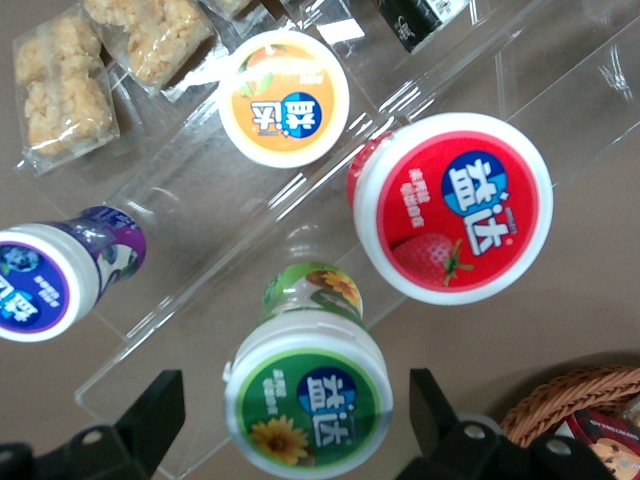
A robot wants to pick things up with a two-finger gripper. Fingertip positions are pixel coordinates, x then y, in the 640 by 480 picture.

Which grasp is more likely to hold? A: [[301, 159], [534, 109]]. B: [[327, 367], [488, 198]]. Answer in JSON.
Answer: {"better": "A", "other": "finger_hits_object"}

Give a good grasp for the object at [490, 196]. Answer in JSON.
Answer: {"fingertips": [[375, 292], [485, 97]]}

